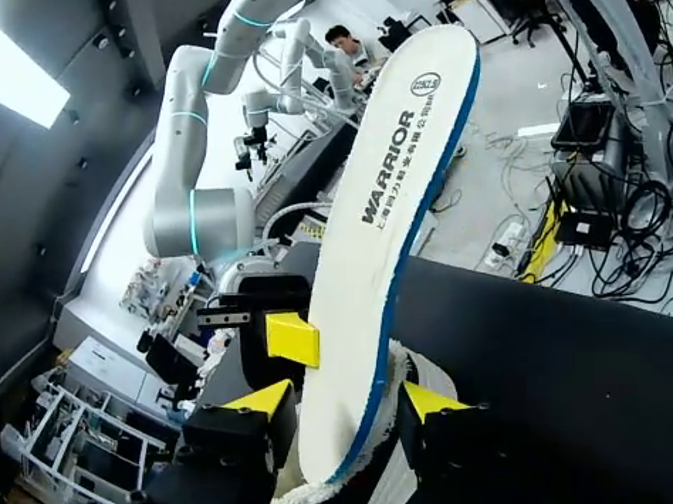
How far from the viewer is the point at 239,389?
45.4 cm

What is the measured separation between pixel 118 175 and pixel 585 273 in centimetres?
510.9

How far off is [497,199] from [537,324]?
1415 mm

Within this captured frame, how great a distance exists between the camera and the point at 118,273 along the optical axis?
385.4 cm

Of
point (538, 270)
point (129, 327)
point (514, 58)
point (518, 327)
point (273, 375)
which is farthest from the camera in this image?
point (129, 327)

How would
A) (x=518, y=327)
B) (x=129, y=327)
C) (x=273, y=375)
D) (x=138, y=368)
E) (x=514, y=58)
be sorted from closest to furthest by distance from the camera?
(x=518, y=327)
(x=273, y=375)
(x=514, y=58)
(x=138, y=368)
(x=129, y=327)

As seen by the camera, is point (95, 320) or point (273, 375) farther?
point (95, 320)

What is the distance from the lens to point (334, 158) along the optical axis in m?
1.29

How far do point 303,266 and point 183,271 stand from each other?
428.3 centimetres

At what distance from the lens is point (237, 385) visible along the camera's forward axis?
0.47 m

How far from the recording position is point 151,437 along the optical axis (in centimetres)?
242.6

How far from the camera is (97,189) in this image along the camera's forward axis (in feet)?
10.88

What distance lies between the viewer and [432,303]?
0.765 ft

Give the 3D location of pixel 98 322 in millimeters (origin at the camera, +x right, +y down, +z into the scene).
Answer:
(-3735, 1000, 3505)

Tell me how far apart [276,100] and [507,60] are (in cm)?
248.4

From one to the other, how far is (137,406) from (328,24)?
20.520ft

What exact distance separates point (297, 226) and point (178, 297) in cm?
372.7

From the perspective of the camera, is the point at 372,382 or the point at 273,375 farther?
the point at 273,375

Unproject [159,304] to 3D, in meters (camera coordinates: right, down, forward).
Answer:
(-2.813, 0.773, 4.124)

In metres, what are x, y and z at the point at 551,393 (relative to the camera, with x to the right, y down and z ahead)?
(0.113, 0.072, 0.115)

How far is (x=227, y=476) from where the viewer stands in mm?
62

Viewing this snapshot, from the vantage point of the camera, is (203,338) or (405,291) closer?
(405,291)

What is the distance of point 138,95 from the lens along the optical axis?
10.852ft
